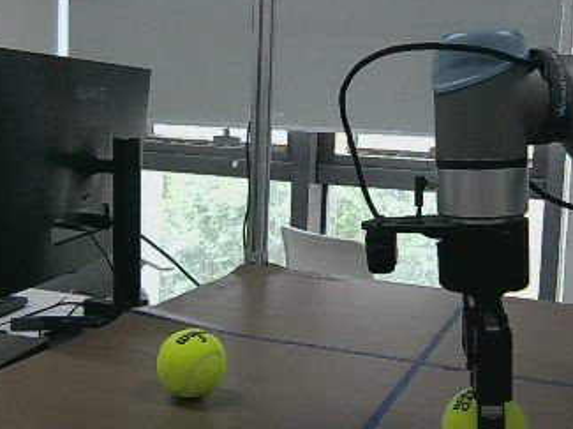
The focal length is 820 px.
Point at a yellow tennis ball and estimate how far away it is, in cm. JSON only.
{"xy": [191, 355], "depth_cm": 79.4}
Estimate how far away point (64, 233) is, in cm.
115.8
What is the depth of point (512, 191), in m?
0.63
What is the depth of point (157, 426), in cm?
74.0
